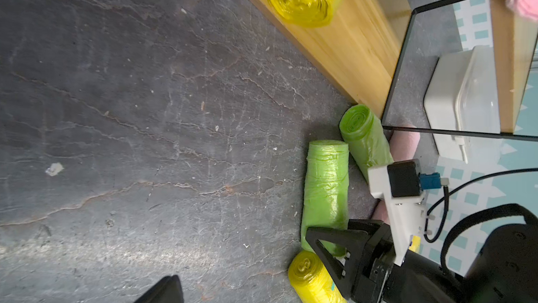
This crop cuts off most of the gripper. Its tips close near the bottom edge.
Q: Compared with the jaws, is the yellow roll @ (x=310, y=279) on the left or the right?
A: right
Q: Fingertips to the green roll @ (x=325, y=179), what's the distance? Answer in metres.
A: roughly 0.174 m
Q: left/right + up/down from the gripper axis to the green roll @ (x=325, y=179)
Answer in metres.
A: right by 0.042 m, down by 0.047 m
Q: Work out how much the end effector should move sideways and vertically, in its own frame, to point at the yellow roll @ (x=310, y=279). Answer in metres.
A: right by 0.025 m, down by 0.151 m
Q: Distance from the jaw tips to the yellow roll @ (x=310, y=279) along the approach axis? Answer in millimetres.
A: roughly 121 mm
